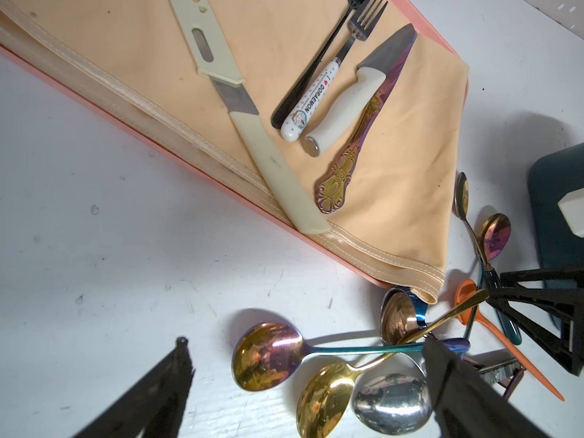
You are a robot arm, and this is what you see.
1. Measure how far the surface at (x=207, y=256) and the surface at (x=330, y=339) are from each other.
4.4 inches
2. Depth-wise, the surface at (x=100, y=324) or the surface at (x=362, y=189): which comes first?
The surface at (x=100, y=324)
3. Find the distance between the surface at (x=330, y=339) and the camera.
7.7 inches
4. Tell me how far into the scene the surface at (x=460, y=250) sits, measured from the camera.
10.0 inches
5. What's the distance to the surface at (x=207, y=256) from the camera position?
6.8 inches
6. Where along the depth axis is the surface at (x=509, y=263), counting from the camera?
11.0 inches
